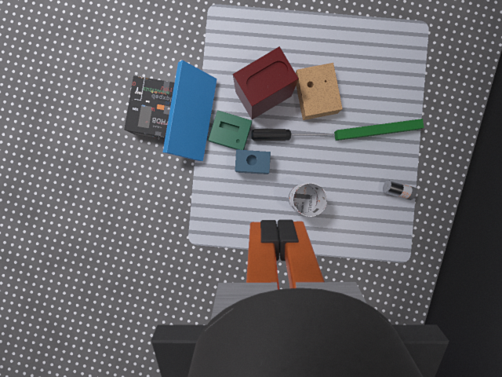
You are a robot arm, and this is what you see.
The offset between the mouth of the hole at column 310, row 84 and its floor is 2 cm.
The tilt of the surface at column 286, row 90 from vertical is 0°.
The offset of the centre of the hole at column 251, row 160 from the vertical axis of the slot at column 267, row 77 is 14 cm.
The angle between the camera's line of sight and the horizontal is 90°.
